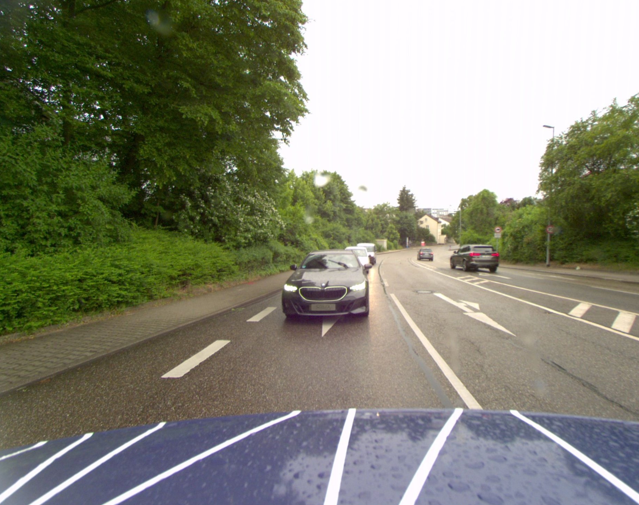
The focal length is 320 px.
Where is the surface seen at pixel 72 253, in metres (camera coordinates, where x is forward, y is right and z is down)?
(7.22, -5.09, 0.02)

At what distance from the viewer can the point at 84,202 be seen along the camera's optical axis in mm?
7154

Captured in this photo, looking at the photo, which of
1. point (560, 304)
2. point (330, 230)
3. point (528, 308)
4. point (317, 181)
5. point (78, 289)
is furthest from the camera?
point (317, 181)

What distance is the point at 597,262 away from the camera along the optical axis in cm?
1756

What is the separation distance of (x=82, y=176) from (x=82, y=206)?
1.03m

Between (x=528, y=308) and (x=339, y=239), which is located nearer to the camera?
(x=528, y=308)

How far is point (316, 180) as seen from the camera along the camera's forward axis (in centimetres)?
5033

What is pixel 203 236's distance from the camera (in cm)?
1313

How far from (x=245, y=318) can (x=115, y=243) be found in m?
3.90

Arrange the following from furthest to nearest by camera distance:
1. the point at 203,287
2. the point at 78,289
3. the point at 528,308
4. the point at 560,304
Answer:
the point at 203,287, the point at 560,304, the point at 528,308, the point at 78,289

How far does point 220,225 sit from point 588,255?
21.3 m

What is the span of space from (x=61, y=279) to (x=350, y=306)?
5303 mm

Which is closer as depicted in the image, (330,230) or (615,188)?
(615,188)

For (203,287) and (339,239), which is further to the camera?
(339,239)

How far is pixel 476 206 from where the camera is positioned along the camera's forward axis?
46.2 meters

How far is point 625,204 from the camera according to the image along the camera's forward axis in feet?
48.1

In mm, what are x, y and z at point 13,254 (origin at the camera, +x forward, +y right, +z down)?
(6402, -5487, 39)

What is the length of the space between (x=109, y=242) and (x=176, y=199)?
557cm

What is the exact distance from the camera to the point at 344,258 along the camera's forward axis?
8.37 meters

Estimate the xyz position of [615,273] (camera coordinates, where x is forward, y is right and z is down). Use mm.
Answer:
(15674, 16374, 1147)

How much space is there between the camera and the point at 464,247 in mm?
46900

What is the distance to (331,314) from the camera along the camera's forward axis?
6187 millimetres

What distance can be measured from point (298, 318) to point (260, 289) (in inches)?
221
